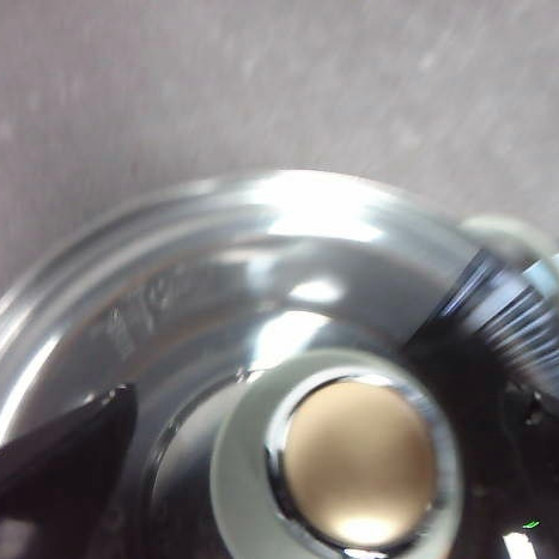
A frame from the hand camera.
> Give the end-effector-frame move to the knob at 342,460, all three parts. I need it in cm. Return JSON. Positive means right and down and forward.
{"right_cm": 0.5, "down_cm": 1.5, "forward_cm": -0.4}
